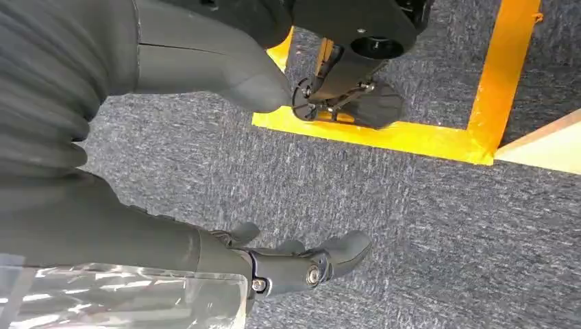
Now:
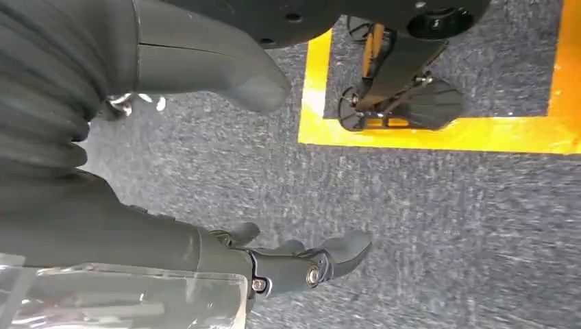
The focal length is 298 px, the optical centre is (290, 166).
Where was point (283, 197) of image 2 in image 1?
[232, 176]
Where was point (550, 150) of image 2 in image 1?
[464, 159]
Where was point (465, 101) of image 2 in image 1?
[405, 107]
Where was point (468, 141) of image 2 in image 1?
[402, 143]
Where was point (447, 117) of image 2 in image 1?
[387, 119]
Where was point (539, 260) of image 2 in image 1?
[442, 249]
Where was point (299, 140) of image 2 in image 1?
[253, 122]
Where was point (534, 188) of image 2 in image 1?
[447, 190]
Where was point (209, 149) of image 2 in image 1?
[161, 119]
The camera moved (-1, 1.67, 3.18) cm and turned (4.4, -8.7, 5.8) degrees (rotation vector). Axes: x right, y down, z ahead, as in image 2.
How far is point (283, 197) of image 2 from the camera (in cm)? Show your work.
Match in image 1: (232, 176)
Lens distortion: small
With the camera's turn undone = (232, 176) rotated by (-4.4, 8.7, -5.8) degrees = (280, 202)
Parallax in y = 202 - 197 = 5 px, too small to triangulate
Estimated depth ≈ 77.8 cm
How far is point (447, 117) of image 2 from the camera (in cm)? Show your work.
Match in image 1: (387, 119)
Lens distortion: small
With the camera's turn undone = (387, 119) rotated by (-4.4, 8.7, -5.8) degrees = (434, 128)
Parallax in x = 434 - 447 = -13 px
Pixels from centre = 434 - 290 = 144 px
Depth = (focal length * move right - pixels from centre * move ahead) / parallax = (298 * (-1) - 144 * 3.18) / (-13) = (-298 - 457.92) / (-13) = -755.92 / (-13) = 58.1 cm
